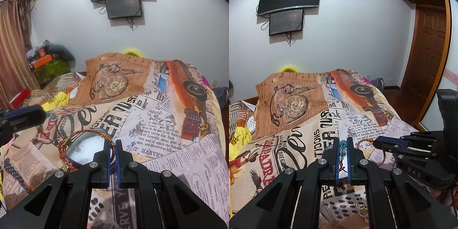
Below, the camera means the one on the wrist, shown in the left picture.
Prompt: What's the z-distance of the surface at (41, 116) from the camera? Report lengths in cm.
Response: about 10 cm

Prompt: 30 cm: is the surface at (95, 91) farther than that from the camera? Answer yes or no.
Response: yes

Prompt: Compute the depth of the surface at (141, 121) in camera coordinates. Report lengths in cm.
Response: about 27 cm

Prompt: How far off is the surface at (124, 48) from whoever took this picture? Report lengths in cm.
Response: about 119 cm

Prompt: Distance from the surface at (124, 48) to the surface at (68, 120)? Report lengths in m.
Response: about 1.26 m

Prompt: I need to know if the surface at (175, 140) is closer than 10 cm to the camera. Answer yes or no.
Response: no

